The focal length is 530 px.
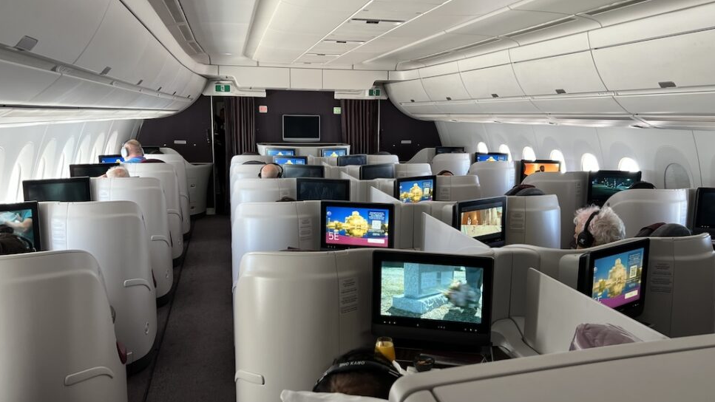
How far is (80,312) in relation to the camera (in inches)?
130

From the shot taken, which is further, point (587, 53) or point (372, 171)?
point (372, 171)

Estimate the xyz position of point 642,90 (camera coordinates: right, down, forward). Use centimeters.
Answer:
(347, -135, 649)

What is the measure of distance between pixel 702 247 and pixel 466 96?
8.33 meters

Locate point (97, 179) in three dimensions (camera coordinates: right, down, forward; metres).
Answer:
(-3.13, -0.26, 6.47)

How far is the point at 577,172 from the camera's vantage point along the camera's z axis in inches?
330

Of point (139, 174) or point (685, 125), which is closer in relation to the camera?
point (685, 125)

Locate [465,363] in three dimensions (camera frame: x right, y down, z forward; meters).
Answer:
(0.55, 0.82, 2.70)

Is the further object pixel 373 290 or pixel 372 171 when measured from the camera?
pixel 372 171

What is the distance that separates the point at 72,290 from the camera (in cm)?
326

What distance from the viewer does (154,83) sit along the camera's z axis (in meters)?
7.95

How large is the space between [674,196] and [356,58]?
686 cm

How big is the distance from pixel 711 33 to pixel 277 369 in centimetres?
473

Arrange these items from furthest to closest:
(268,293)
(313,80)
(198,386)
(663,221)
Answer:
(313,80)
(663,221)
(198,386)
(268,293)

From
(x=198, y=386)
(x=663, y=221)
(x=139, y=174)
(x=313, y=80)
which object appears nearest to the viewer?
(x=198, y=386)

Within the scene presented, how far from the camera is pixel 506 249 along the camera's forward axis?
314cm

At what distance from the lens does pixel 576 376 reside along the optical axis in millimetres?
743

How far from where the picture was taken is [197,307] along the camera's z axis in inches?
273

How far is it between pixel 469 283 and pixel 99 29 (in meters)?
3.25

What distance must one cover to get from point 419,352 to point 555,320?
2.40 feet

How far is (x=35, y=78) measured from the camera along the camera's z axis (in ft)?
13.3

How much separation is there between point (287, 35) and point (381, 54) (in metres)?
2.74

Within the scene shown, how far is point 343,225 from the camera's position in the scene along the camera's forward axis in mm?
4994
